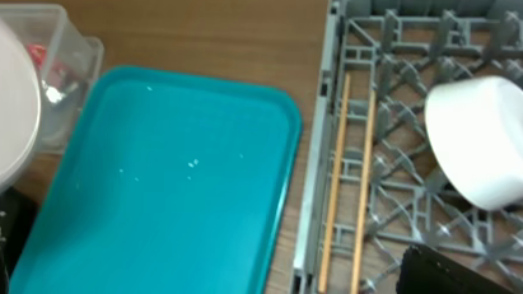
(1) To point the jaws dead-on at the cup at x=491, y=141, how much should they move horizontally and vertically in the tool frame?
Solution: right by 23 cm, then down by 8 cm
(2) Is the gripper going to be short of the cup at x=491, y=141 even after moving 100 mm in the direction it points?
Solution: yes
